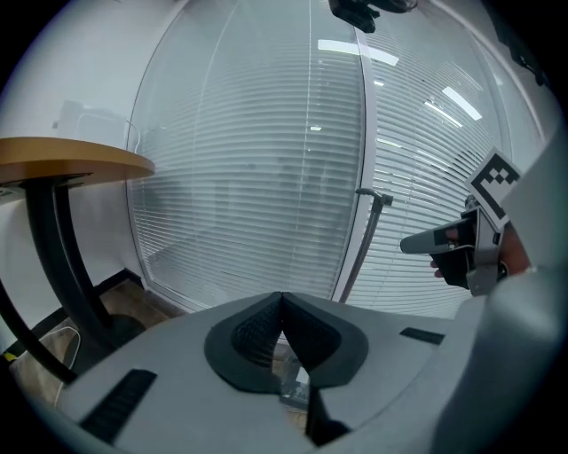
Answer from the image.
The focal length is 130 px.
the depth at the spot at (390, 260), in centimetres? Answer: About 35.4 centimetres from the camera.
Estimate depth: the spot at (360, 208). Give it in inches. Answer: Its depth is about 12.9 inches.
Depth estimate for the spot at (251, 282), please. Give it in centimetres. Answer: It's 44.0 centimetres away.
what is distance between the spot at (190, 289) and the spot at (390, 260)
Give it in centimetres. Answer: Approximately 81.0 centimetres.
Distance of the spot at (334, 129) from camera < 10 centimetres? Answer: no
